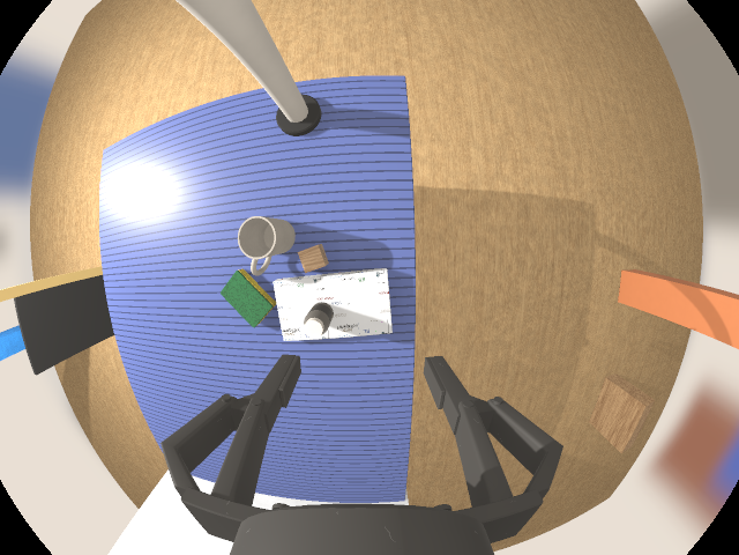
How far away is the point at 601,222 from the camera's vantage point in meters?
1.328

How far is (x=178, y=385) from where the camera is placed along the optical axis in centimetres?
54.7

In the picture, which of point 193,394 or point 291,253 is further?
point 193,394

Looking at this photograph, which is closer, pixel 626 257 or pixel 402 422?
pixel 402 422

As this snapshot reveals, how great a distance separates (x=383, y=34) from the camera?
1131 mm

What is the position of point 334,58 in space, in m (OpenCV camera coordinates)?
(-0.209, -1.298, 1.165)

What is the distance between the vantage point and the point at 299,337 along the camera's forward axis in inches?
19.18

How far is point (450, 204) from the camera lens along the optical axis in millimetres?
1321

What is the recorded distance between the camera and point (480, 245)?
135.8cm

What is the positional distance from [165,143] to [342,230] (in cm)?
50.6

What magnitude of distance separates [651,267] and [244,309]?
2.971 m

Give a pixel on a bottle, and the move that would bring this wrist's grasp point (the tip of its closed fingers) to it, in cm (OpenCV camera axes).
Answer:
(318, 319), offset (-7.6, 1.3, 25.1)

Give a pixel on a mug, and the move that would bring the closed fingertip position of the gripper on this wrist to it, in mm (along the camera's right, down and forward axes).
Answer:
(262, 239), offset (-202, -125, 324)

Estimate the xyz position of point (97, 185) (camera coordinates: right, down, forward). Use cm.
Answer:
(-228.2, -77.0, 124.1)

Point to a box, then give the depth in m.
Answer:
[346,301], 0.476 m

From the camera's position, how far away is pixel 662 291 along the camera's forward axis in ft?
3.177

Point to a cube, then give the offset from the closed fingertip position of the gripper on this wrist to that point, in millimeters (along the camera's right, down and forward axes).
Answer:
(313, 258), offset (-94, -86, 304)

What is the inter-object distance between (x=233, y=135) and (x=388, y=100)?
1.084ft

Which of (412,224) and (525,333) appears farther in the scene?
(525,333)

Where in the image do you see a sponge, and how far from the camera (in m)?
[247, 297], 0.475 m

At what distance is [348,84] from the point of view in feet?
1.423

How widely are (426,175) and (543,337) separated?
1.285m
